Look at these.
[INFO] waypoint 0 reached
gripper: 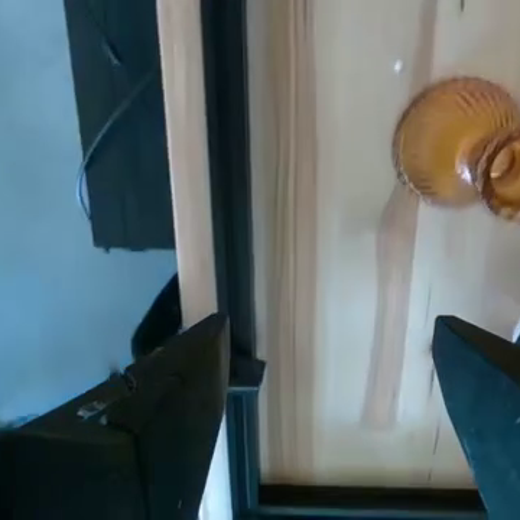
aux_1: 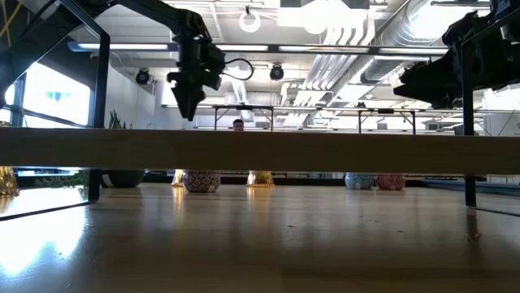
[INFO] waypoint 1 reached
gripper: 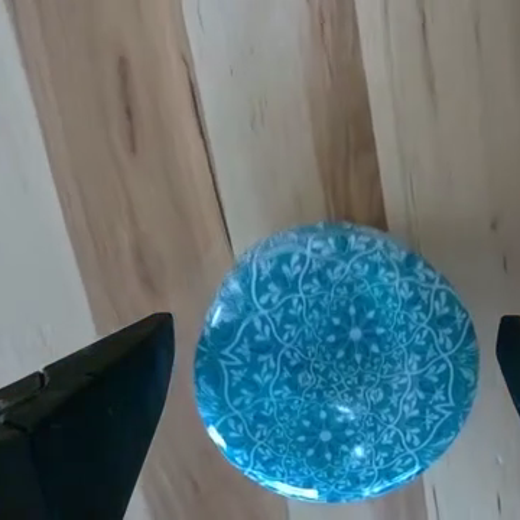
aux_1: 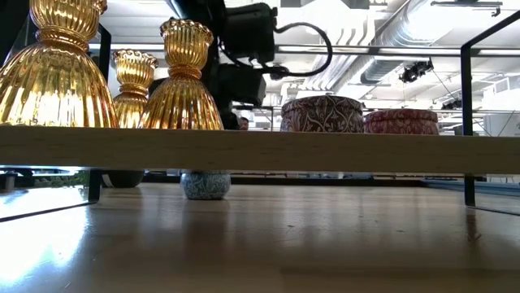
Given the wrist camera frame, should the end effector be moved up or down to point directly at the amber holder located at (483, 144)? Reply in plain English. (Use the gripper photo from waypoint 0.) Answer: The answer is up.
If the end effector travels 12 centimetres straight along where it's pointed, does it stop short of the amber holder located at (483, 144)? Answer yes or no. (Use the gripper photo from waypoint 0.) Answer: no
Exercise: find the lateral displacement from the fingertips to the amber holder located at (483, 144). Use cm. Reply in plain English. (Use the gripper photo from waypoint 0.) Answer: I'd say 6.3 centimetres to the right.
